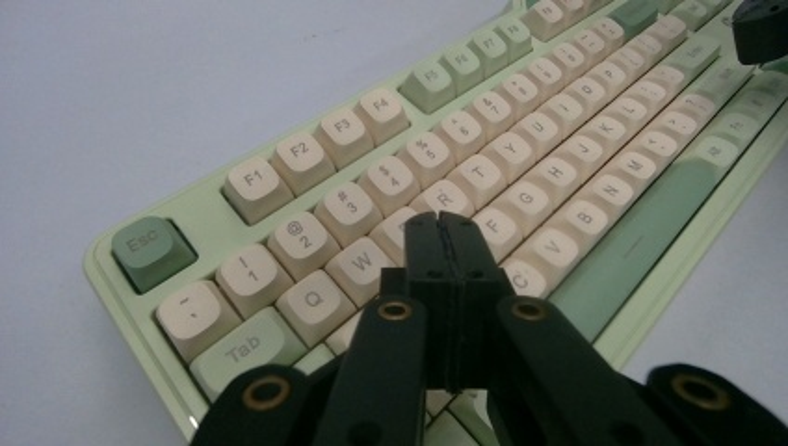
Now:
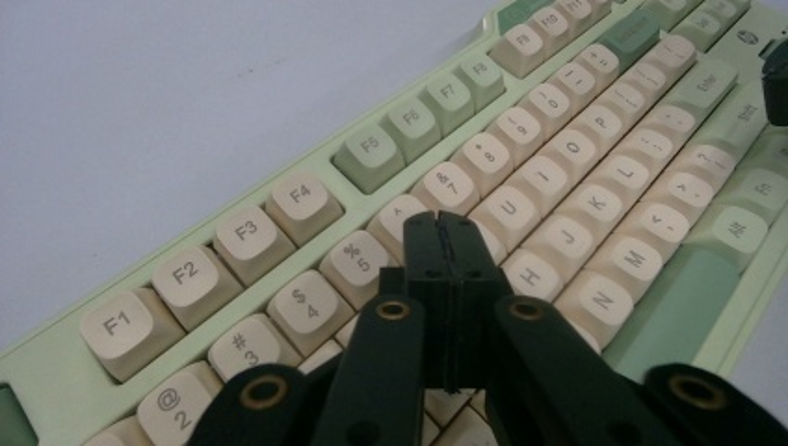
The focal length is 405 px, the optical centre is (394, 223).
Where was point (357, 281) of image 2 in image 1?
[427, 165]
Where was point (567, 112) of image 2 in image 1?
[583, 65]
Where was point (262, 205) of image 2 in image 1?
[354, 110]
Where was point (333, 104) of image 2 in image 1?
[385, 64]
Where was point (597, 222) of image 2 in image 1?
[606, 140]
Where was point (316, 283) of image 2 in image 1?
[397, 163]
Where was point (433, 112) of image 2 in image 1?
[478, 57]
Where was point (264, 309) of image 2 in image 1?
[354, 185]
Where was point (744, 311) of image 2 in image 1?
[718, 208]
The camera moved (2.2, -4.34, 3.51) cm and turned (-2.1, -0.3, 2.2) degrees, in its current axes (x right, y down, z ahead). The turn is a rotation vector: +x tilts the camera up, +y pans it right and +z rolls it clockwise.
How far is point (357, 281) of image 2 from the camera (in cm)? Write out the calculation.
Match in image 1: (427, 165)
Lens distortion: small
Without the rotation = (427, 165) rotated by (2.1, 0.3, -2.2) degrees = (427, 148)
Parallax in y = 148 - 281 = -133 px
Pixels from centre = 148 - 223 = -75 px
Depth = (focal length * move down - pixels from centre * move ahead) / parallax = (405 * (-4.34) - (-75) * 3.51) / (-133) = (-1757.7 - (-263.25)) / (-133) = -1494.45 / (-133) = 11.2 cm
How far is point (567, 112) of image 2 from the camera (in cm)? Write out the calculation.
Match in image 1: (583, 65)
Lens distortion: small
Without the rotation = (583, 65) rotated by (2.1, 0.3, -2.2) degrees = (582, 40)
Parallax in y = 40 - 112 = -72 px
Pixels from centre = 40 - 223 = -183 px
Depth = (focal length * move down - pixels from centre * move ahead) / parallax = (405 * (-4.34) - (-183) * 3.51) / (-72) = (-1757.7 - (-642.33)) / (-72) = -1115.37 / (-72) = 15.5 cm
